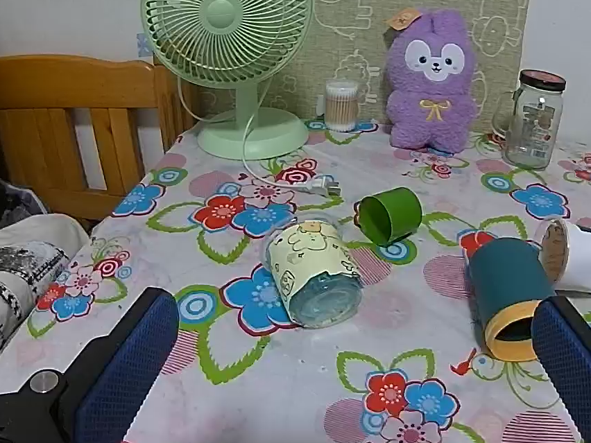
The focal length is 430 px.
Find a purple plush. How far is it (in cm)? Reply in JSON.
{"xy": [431, 59], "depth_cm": 61.7}
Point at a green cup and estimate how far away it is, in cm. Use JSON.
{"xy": [388, 216], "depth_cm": 45.1}
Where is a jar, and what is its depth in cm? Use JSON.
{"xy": [539, 100], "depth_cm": 57.4}
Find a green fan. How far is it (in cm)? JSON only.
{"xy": [227, 0], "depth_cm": 45.1}
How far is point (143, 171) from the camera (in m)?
0.796
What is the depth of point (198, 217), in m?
0.463
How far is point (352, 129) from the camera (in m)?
0.710
